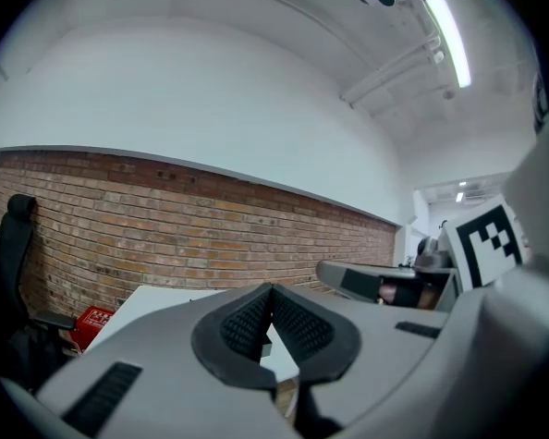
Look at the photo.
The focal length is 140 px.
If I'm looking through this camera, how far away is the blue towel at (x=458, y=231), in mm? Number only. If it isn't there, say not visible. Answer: not visible
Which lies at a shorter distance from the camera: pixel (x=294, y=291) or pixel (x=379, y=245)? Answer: pixel (x=294, y=291)
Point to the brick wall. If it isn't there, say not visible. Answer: (x=160, y=229)
